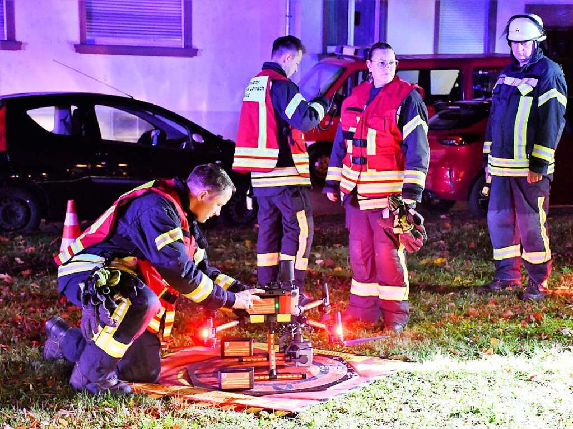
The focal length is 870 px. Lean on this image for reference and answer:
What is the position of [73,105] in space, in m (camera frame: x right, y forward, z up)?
(-2.39, 9.74, 1.23)

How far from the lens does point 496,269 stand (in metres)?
7.67

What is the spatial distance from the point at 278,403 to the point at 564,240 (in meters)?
5.69

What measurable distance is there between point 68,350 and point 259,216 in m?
1.96

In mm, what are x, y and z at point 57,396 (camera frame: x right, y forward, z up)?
(-1308, 4961, -1042)

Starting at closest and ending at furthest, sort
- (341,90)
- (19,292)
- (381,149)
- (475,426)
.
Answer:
(475,426)
(381,149)
(19,292)
(341,90)

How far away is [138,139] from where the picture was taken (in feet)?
33.7

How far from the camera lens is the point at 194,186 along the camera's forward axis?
510 cm

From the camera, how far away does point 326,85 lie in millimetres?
12594

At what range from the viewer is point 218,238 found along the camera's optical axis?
9.77 m

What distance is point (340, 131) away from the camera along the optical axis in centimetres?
653

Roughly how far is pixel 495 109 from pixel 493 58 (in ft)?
18.6

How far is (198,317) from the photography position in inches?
266

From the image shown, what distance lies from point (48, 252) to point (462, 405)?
5388 mm

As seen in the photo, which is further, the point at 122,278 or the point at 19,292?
the point at 19,292

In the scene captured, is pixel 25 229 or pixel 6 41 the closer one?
pixel 25 229

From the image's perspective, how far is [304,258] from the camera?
6.64 meters

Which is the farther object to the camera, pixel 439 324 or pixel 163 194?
pixel 439 324

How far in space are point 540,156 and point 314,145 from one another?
5.76 metres

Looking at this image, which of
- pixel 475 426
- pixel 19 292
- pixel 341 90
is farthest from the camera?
pixel 341 90

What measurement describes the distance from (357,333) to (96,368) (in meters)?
2.07

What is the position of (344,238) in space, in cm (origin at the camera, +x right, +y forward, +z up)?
(66, 985, -27)

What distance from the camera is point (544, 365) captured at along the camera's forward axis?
17.8ft
